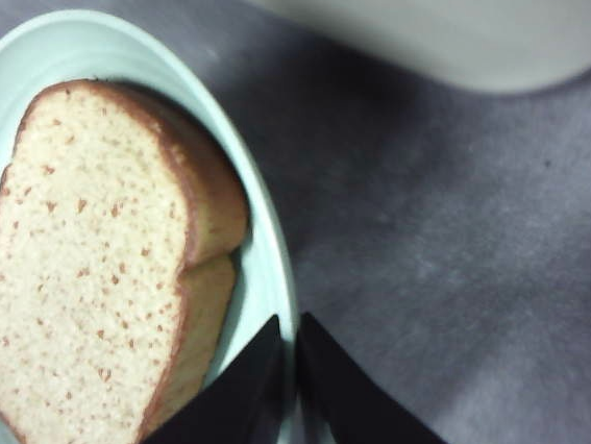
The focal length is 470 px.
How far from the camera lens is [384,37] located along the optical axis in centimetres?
18.3

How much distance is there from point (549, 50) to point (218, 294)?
13.4cm

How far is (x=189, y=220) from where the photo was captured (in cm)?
13.0

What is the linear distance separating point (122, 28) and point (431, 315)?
0.488 ft

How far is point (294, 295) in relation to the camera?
0.357ft

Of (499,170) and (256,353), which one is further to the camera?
(499,170)

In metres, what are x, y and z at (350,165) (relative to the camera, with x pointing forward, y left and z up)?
(0.212, -0.025, 0.026)

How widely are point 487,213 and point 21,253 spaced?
0.568ft

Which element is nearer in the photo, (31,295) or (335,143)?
(31,295)

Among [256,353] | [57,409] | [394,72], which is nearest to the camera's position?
[256,353]

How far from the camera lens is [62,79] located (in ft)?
0.53

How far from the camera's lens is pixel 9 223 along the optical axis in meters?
0.16

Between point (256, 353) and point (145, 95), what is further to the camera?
point (145, 95)

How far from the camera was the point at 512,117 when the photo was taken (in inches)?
7.46

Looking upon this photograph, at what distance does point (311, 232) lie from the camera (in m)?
0.21

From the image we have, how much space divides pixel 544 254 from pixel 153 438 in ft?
0.52

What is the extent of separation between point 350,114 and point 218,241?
0.11m

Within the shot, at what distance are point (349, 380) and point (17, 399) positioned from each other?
14.0cm

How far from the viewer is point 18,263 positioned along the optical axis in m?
0.16

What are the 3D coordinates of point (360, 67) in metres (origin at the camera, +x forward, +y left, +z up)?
(0.219, -0.030, 0.072)

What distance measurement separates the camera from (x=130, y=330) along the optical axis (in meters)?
0.14

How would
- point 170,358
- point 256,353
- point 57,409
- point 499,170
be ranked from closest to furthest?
point 256,353
point 170,358
point 57,409
point 499,170

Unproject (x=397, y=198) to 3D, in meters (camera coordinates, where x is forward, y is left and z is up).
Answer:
(0.202, -0.044, 0.010)
